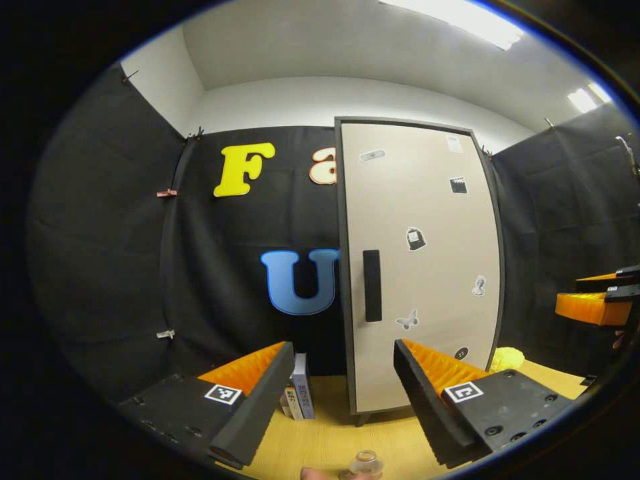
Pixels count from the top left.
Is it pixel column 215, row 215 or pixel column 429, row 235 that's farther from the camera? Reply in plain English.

Measured from the camera, the farther of pixel column 215, row 215 and pixel column 429, row 235 is pixel column 215, row 215.

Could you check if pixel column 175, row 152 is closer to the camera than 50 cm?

no

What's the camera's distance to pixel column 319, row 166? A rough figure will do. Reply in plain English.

The camera sees pixel column 319, row 166 at a depth of 98 cm.

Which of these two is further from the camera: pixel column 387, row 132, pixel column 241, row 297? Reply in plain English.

As for pixel column 387, row 132 and pixel column 241, row 297, the farther away is pixel column 241, row 297.

